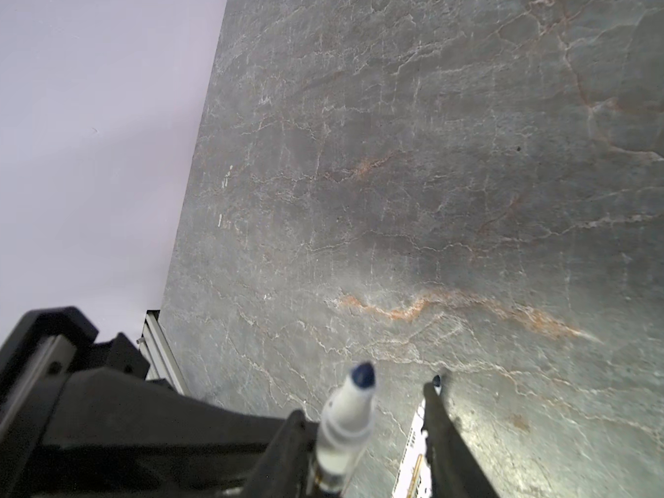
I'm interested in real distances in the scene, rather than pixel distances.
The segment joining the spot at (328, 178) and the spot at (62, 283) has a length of 52 cm.
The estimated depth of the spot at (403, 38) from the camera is 24 cm.
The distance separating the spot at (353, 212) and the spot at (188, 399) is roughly 18 cm.
